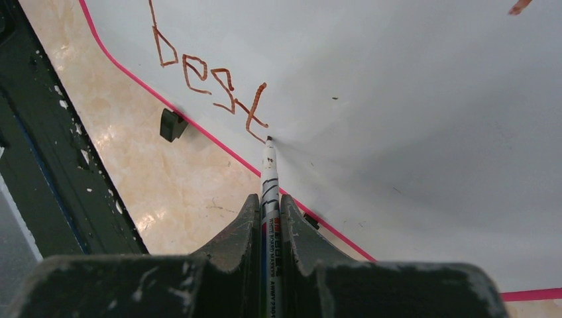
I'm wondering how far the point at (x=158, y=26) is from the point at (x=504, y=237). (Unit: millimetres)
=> ~225mm
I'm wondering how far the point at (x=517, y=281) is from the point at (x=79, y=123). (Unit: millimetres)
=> ~386mm
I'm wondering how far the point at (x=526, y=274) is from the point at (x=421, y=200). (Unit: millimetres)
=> ~61mm
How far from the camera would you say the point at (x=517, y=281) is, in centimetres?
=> Approximately 14.8cm.
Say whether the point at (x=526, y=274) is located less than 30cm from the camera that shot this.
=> Yes
